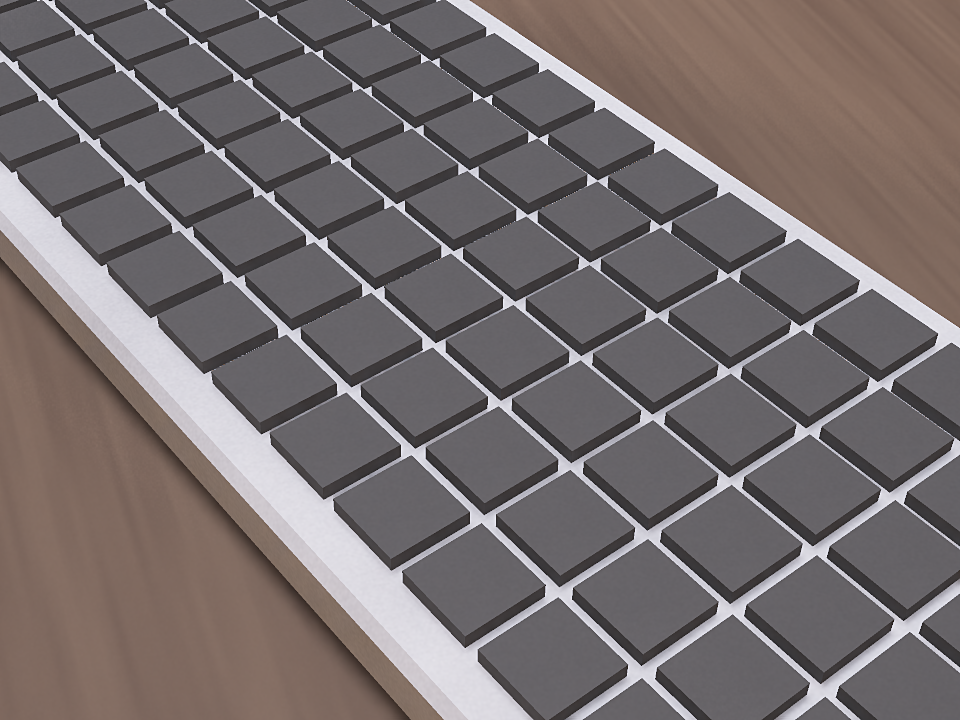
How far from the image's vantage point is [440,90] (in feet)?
1.118

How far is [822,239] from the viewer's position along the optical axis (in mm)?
310

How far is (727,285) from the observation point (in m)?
0.295

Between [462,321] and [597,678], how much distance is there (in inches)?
3.24

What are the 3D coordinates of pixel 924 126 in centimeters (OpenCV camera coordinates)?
(10.4, -5.5, 36.3)

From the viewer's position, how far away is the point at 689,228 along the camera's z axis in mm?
307

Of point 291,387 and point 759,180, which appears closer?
point 291,387

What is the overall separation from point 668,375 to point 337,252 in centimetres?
7.1

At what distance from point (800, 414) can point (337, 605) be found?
8.8 cm

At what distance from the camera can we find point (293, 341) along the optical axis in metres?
0.281

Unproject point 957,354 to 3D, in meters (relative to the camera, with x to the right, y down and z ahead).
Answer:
(0.087, -0.001, 0.282)

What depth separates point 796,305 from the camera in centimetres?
29.1

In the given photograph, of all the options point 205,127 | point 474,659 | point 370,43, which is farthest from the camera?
point 370,43

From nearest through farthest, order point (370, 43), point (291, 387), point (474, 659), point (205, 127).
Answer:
point (474, 659)
point (291, 387)
point (205, 127)
point (370, 43)

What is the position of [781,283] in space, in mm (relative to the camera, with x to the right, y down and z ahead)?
(57, -15, 295)

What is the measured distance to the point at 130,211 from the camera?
0.308 meters

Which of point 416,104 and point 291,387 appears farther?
point 416,104

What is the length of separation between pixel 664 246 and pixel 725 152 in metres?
0.061

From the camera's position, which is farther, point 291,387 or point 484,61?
point 484,61

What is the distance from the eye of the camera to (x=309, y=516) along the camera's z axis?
0.837ft

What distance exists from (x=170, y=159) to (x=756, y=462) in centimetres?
13.8

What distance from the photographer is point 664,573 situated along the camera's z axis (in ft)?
0.800

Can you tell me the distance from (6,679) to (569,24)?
0.223 m
